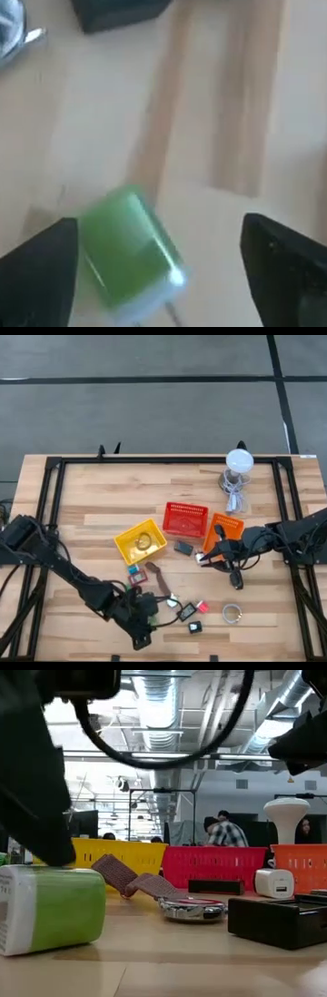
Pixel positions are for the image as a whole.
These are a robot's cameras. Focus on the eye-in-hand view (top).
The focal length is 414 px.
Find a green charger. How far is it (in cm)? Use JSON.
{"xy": [127, 253], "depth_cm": 11.2}
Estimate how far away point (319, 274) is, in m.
0.07
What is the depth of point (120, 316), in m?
0.11
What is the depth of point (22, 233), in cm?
13.3
